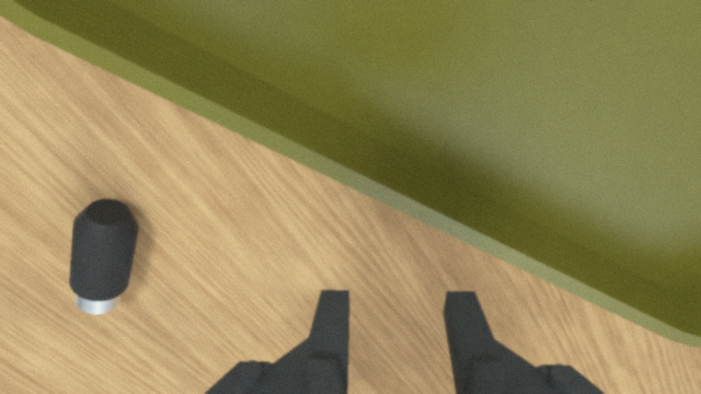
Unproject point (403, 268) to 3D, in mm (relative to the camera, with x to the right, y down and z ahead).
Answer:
(23, 31, 212)

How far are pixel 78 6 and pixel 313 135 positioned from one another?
2.87 inches

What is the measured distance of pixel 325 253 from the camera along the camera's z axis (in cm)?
20.8

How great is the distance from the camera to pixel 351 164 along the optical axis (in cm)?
15.0

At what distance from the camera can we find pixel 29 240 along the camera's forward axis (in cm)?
20.9

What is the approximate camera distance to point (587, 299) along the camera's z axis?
0.178m

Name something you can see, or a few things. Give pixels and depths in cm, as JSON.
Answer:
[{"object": "plug", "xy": [102, 254], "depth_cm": 18.2}]

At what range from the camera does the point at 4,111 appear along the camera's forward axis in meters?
0.173

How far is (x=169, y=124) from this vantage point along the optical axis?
0.174m

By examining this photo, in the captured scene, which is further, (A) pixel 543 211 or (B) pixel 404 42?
(A) pixel 543 211

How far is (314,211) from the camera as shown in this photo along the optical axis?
0.640 feet

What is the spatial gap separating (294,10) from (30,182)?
0.410 ft

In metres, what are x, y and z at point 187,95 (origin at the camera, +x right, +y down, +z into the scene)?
(-0.044, -0.027, 0.135)

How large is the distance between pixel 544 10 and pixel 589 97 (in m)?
0.034

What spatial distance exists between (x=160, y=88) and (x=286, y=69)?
0.040m

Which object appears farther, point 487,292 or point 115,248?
point 487,292

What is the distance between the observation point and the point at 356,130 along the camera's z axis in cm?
16.8
